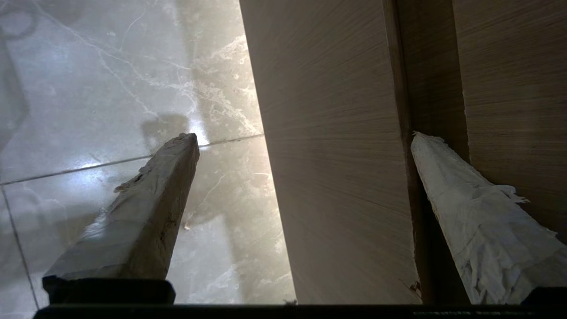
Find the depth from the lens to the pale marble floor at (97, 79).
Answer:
47.9 cm.
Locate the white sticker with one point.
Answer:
I can't answer that: there isn't a white sticker in the photo.
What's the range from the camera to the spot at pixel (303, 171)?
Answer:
25.8 cm.
